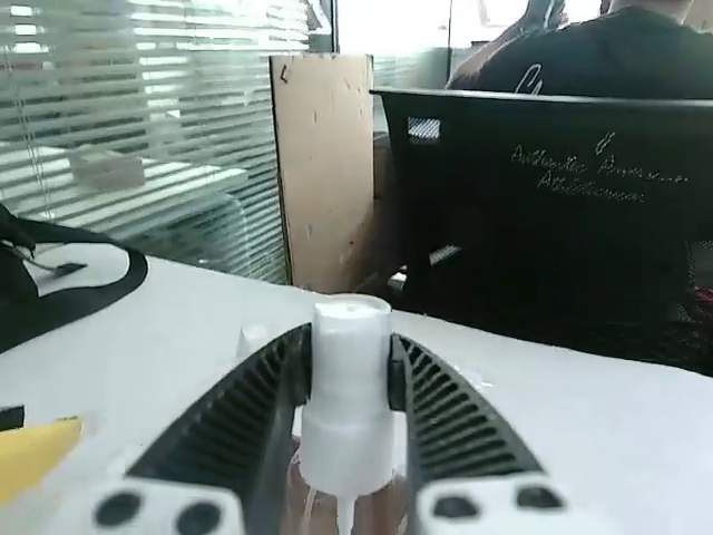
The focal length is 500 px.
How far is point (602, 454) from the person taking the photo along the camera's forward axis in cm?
40.0

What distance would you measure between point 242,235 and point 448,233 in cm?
65.6

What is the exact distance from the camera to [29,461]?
0.22 m

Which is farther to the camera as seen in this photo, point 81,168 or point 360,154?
point 360,154

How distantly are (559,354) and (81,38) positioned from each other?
857 mm

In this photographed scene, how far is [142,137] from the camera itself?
0.94 m

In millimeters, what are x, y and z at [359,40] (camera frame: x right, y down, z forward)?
(-20, -686, 1523)

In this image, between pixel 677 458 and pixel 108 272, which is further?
pixel 108 272

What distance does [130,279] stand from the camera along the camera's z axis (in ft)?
2.17

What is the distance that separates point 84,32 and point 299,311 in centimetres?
60.8

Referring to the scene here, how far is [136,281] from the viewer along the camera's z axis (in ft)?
2.19

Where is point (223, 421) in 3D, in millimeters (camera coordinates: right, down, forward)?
(-27, 29, 97)

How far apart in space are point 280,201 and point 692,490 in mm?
1018

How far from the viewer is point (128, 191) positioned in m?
0.93

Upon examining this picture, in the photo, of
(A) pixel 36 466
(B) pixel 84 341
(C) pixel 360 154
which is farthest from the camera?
(C) pixel 360 154

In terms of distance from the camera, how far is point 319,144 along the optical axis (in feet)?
4.18

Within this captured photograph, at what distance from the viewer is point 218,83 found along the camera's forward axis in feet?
3.52
